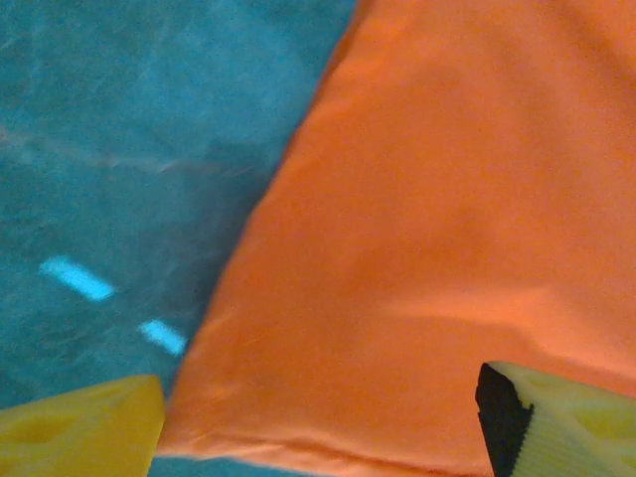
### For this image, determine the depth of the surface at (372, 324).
Roughly 170 millimetres

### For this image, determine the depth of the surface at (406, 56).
Roughly 159 millimetres

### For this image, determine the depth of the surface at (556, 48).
Roughly 173 millimetres

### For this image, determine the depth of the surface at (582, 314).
Roughly 199 millimetres

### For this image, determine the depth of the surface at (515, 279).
Roughly 185 millimetres

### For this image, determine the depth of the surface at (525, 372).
Roughly 85 millimetres

